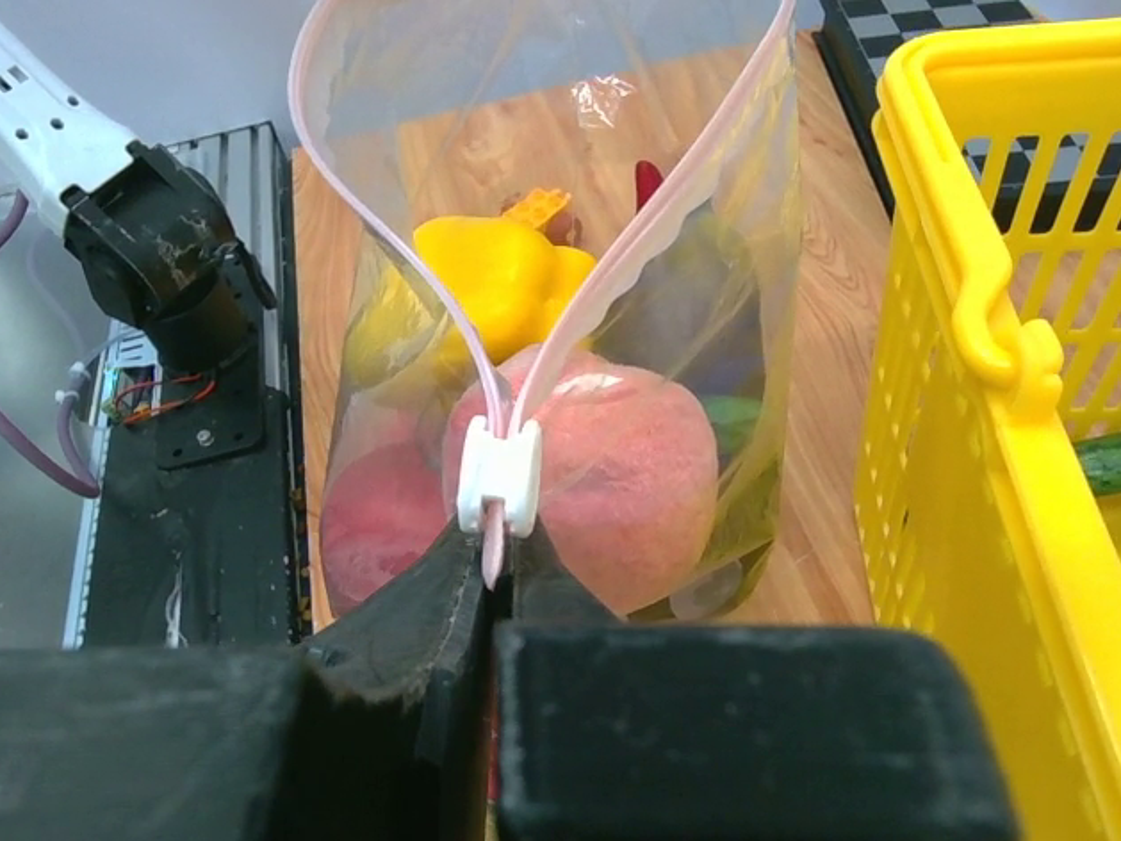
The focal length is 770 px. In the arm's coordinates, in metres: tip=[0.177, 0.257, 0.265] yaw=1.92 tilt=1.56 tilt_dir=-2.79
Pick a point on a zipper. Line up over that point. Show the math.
Zipper: pixel (501, 478)
Spot straight below the gripper: (572, 814)
Gap right in the picture: about 0.005 m (measured parallel to the ground, though from here the point appears left of the landing spot)
Gap up in the picture: about -0.020 m (measured parallel to the ground, though from here the point appears above the landing spot)
Picture right, in the arm's axes = (cos(yaw), sin(yaw)) = (cos(1.92), sin(1.92)) = (-0.342, 0.940)
Picture up, in the arm's axes = (-sin(yaw), cos(yaw)) = (-0.940, -0.342)
Move = gap right * picture right + gap up * picture up = 0.005 * (-0.342, 0.940) + (-0.020) * (-0.940, -0.342) = (0.017, 0.012) m
Target = tip + move = (0.177, 0.257) + (0.017, 0.012) = (0.194, 0.269) m
Length of the move = sqrt(0.017^2 + 0.012^2) = 0.021 m
Lined up before moving (within 0.02 m)? 0.021 >= 0.02, so no
